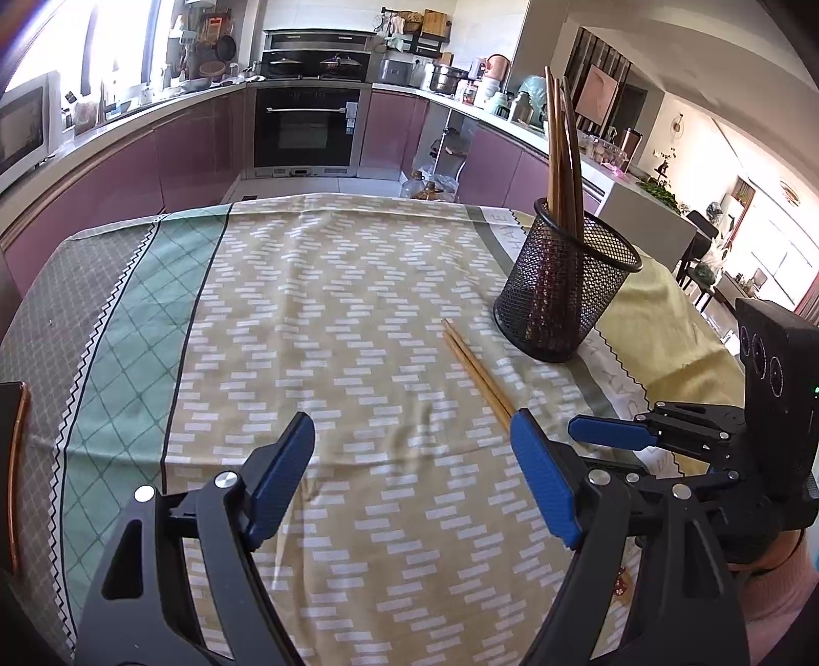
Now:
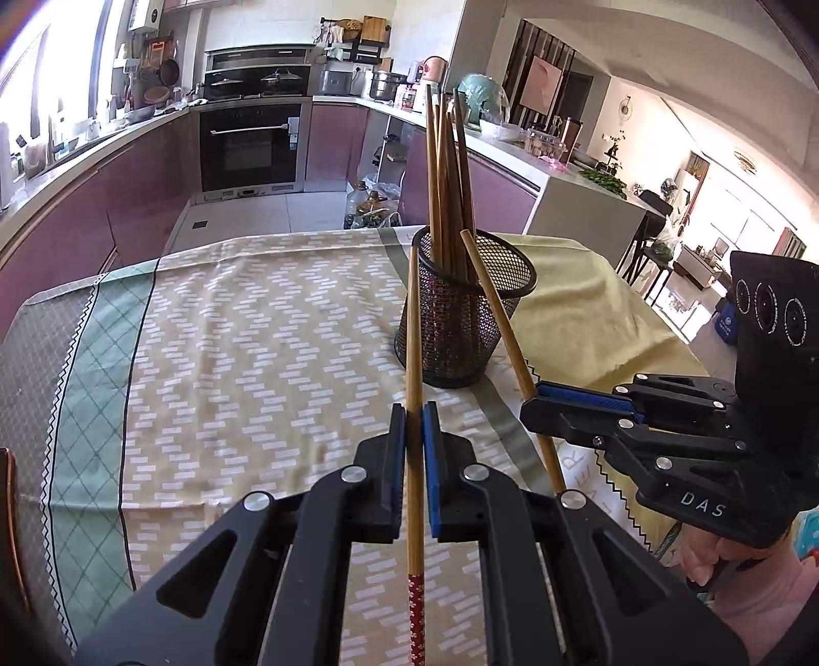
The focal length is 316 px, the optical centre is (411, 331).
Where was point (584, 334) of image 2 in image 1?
[653, 332]
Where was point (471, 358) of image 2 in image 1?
[573, 333]
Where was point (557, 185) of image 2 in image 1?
[621, 192]
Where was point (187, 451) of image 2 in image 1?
[262, 400]
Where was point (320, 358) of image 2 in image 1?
[420, 316]
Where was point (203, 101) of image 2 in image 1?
[261, 78]
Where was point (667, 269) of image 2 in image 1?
[708, 293]
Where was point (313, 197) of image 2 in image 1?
[366, 183]
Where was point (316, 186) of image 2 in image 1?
[369, 173]
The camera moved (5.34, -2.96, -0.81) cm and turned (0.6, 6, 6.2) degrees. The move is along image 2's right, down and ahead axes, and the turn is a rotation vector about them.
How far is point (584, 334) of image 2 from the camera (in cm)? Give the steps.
Same point in image 1: (653, 332)
Lens distortion: too large to triangulate
Depth by eye ≈ 33.9 cm
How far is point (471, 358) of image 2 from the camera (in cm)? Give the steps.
Same point in image 1: (573, 333)
Lens distortion: too large to triangulate
Depth by eye ≈ 23.3 cm
